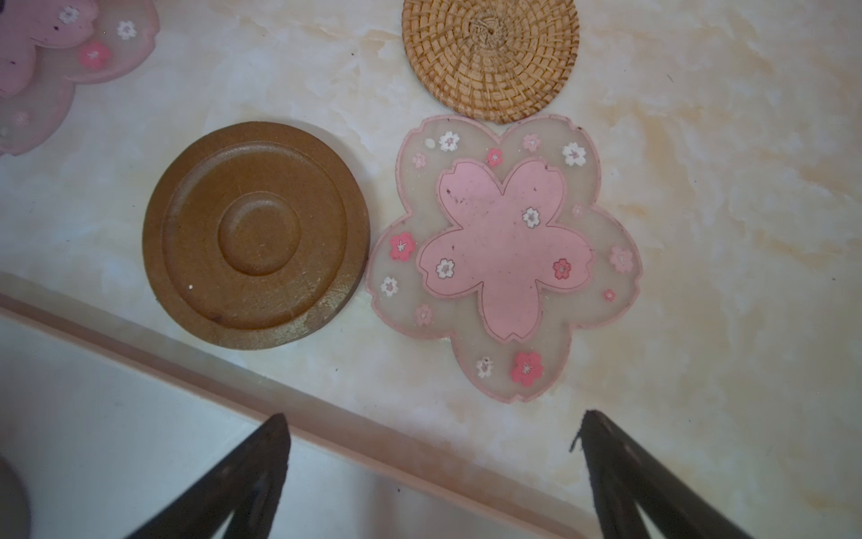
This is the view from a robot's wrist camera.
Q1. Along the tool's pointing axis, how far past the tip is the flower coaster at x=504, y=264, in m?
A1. About 0.090 metres along the axis.

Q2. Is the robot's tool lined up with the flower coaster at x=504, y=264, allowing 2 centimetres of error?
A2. no

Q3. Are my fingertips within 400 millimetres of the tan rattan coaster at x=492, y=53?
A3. yes

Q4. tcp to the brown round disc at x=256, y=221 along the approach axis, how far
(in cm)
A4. Close to 8.8 centimetres.

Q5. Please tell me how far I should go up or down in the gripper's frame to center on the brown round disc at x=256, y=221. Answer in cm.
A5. The gripper should go 3.4 centimetres up.

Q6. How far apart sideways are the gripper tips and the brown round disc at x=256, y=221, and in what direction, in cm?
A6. Just about 9.4 centimetres left.

